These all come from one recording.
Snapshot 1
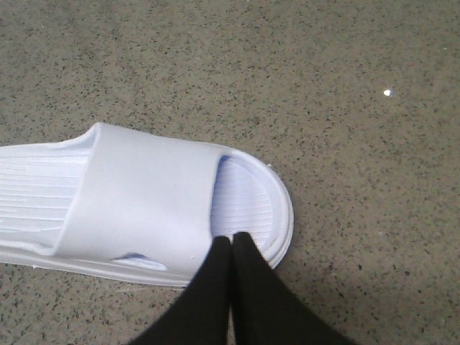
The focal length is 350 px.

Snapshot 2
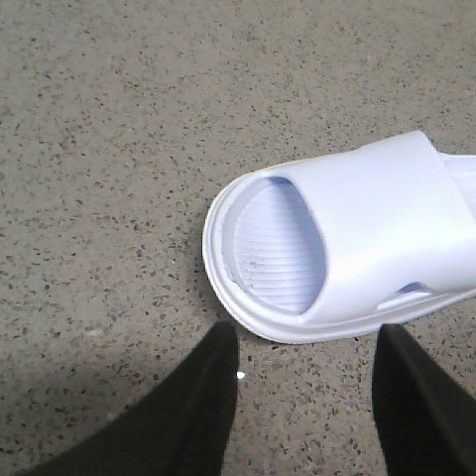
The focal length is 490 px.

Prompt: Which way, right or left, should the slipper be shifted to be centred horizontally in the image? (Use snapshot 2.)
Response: Left

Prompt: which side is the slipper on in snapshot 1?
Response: Left

